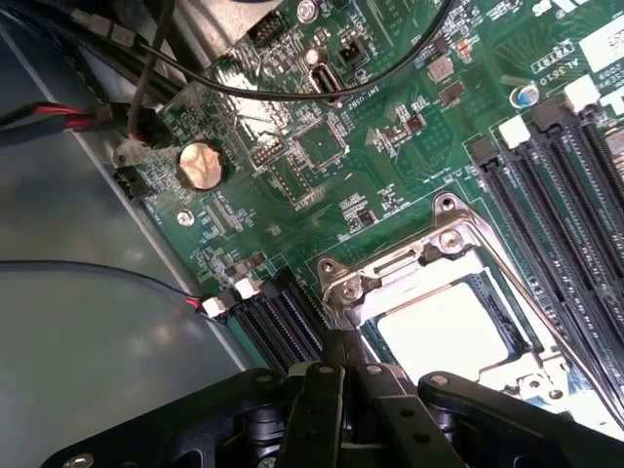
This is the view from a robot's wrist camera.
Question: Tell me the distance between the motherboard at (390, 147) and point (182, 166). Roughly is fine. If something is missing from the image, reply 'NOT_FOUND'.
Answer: 89 millimetres or so.

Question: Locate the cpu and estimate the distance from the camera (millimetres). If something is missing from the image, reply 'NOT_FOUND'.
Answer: (449, 329), 156 millimetres

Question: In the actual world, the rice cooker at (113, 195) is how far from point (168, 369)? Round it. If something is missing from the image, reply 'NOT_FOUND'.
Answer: NOT_FOUND

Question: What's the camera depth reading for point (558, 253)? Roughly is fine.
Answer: Approximately 142 millimetres.

